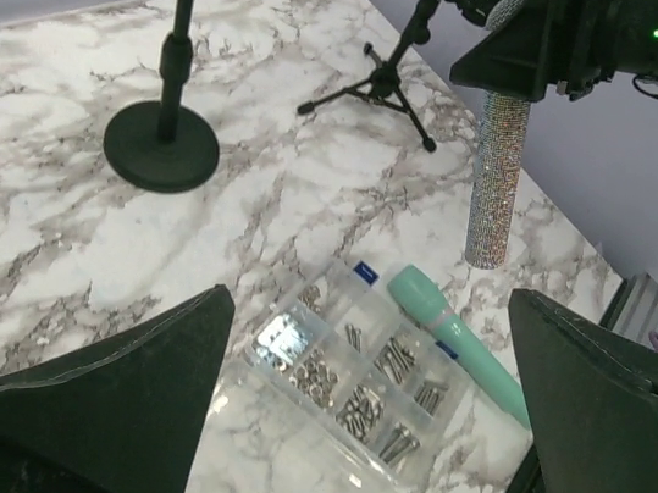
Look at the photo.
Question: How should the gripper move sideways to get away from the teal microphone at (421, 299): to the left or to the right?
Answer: left

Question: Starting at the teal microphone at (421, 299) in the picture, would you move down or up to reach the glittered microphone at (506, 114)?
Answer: up

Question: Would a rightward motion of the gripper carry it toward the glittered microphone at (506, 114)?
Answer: yes

